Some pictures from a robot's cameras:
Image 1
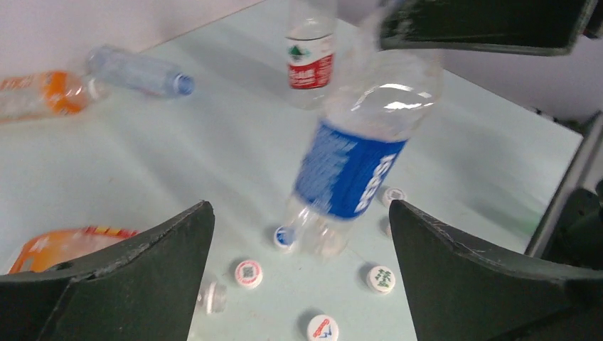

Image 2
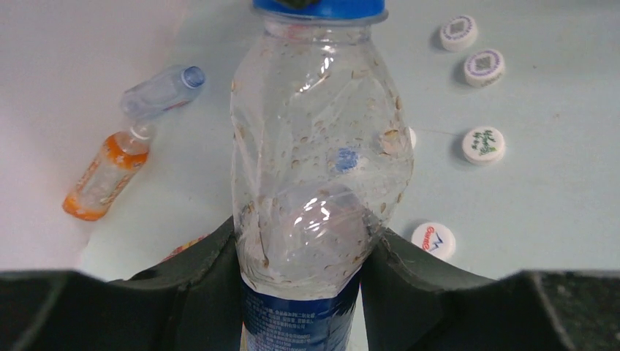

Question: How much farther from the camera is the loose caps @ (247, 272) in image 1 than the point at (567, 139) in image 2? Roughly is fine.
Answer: 11 centimeters

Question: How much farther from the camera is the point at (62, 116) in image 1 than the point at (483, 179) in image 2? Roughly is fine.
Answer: 22 centimeters

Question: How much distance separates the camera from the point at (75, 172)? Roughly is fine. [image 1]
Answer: 41 centimeters

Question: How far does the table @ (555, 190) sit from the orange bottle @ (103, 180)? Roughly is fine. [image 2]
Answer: 59 centimeters

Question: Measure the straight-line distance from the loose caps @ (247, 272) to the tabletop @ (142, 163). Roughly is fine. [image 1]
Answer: 23 centimeters

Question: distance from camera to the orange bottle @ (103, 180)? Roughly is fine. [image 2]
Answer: 51 centimeters

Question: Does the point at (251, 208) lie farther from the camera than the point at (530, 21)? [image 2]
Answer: Nope

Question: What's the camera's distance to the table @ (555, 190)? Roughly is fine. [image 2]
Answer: 22 centimeters

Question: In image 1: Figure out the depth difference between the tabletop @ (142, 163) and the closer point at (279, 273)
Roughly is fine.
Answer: 8 centimeters

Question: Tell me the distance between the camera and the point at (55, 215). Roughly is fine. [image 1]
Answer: 37 centimeters

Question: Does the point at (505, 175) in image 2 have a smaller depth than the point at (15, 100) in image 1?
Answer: Yep

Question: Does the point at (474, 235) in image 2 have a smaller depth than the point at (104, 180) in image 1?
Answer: Yep

